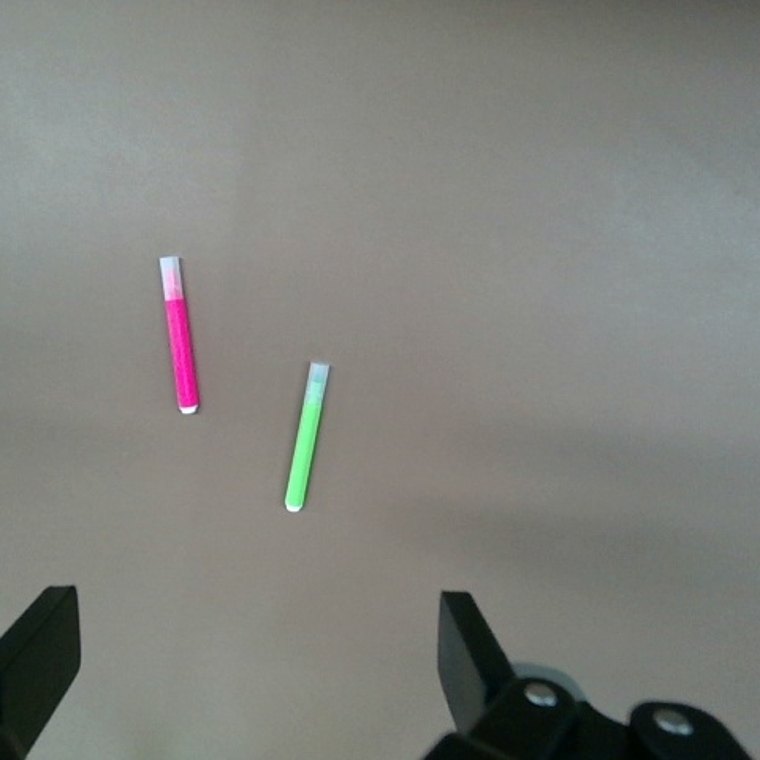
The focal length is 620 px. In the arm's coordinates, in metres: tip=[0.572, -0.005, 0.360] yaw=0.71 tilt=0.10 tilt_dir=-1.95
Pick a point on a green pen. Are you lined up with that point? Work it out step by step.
Green pen: at (319, 371)
Spot straight below the gripper: (325, 385)
Error right in the image ≈ -0.004 m
Error up in the image ≈ 0.012 m
Image right, in the arm's axes = (cos(yaw), sin(yaw)) = (cos(0.71), sin(0.71)) = (0.758, 0.652)
Image up, in the arm's axes = (-sin(yaw), cos(yaw)) = (-0.652, 0.758)
Move = error right × image right + error up × image up = -0.004 × (0.758, 0.652) + 0.012 × (-0.652, 0.758) = (-0.011, 0.006) m
New position = tip + move = (0.572, -0.005) + (-0.011, 0.006) = (0.561, 0.001) m
Distance to move = √((-0.011)² + 0.006²) = 0.013 m
Lined up (within 0.02 m)? 0.013 < 0.02, so yes
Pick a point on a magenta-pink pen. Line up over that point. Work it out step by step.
Magenta-pink pen: at (181, 347)
Spot straight below the gripper: (325, 385)
Error right in the image ≈ -0.120 m
Error up in the image ≈ 0.033 m
Image right, in the arm's axes = (cos(yaw), sin(yaw)) = (cos(0.71), sin(0.71)) = (0.758, 0.652)
Image up, in the arm's axes = (-sin(yaw), cos(yaw)) = (-0.652, 0.758)
Move = error right × image right + error up × image up = -0.120 × (0.758, 0.652) + 0.033 × (-0.652, 0.758) = (-0.112, -0.053) m
New position = tip + move = (0.572, -0.005) + (-0.112, -0.053) = (0.460, -0.058) m
Distance to move = √((-0.112)² + (-0.053)²) = 0.124 m
Lined up to begin with (within 0.02 m)? 0.124 ≥ 0.02, so no
